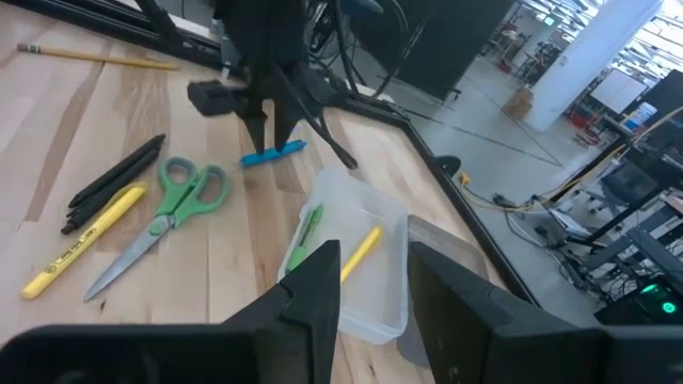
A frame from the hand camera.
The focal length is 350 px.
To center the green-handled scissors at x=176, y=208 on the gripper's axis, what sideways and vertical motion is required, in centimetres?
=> 17.8 centimetres left / 8.0 centimetres down
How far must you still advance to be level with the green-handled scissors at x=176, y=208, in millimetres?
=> 223 millimetres
